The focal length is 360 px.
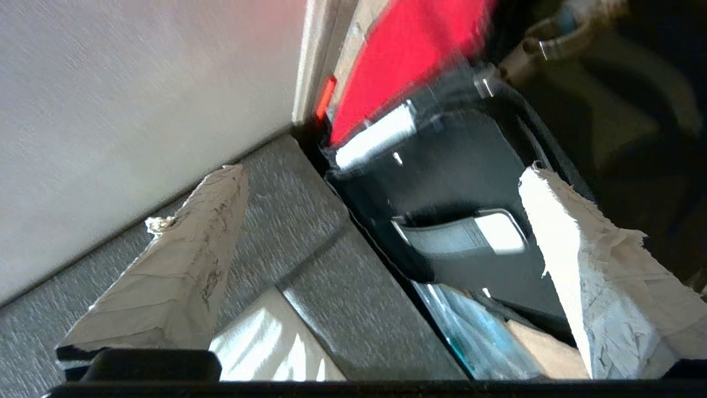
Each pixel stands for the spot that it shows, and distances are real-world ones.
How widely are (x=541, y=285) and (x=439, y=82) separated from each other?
0.529ft

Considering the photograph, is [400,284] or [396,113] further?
[400,284]

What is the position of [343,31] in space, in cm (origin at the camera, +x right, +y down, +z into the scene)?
(-1.9, -25.2, 52.4)

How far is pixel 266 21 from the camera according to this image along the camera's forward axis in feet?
1.330

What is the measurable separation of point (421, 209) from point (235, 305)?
20.83 inches

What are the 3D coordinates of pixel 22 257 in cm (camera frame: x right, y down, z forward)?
(-51.6, 8.8, 53.9)

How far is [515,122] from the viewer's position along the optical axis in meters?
0.163

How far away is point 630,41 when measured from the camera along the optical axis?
6.91 inches

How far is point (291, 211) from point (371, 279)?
23.4cm

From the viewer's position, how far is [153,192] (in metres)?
0.636

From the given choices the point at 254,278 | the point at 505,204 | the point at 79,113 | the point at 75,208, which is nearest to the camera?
the point at 505,204

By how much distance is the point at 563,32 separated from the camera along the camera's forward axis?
17.1 centimetres

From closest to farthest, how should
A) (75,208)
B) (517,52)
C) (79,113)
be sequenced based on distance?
(517,52) < (79,113) < (75,208)

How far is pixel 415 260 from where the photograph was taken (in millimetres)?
416

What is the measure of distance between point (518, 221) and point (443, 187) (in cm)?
5.9

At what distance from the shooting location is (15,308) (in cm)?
63.3

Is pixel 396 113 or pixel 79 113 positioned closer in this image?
pixel 396 113

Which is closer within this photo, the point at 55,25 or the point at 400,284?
the point at 55,25

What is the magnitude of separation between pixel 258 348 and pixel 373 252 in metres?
0.315

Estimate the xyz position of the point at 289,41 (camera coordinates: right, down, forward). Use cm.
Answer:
(-9.2, -21.8, 48.2)

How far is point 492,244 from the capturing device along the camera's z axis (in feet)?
0.836

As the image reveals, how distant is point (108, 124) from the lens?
0.383 metres

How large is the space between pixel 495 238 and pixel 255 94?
445mm
